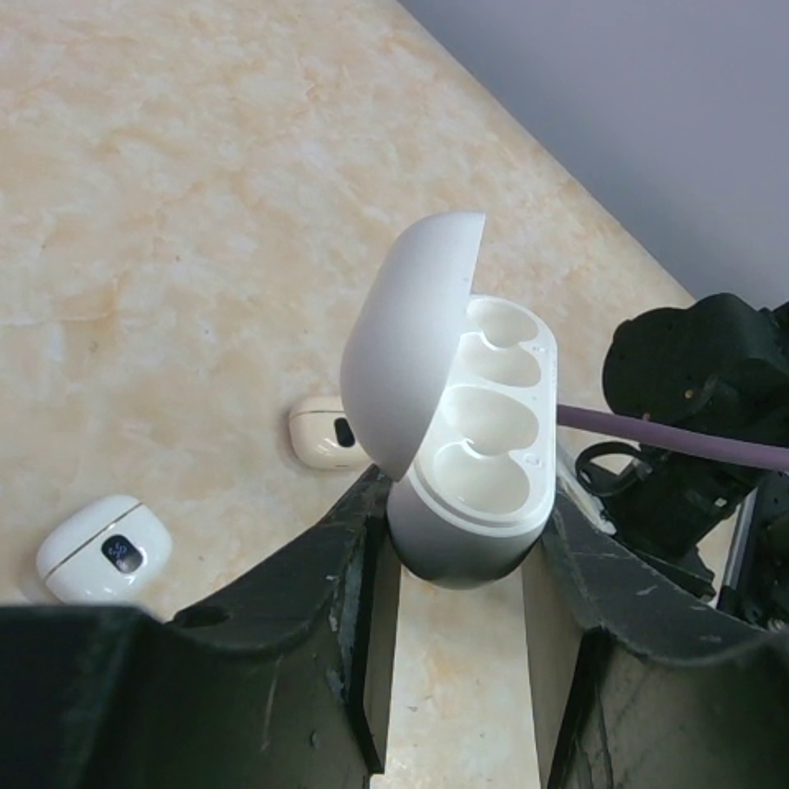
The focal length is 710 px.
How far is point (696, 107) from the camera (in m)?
0.760
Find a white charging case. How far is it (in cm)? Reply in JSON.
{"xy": [449, 360], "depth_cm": 10.4}
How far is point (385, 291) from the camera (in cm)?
10.8
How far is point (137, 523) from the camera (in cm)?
33.0
